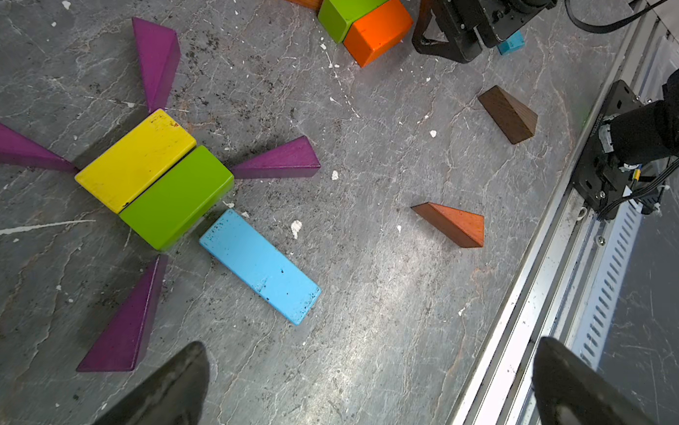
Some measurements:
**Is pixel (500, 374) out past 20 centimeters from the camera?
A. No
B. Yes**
B

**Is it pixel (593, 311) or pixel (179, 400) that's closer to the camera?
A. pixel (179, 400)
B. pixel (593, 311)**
A

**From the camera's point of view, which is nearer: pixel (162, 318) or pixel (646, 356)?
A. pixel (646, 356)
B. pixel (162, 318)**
B

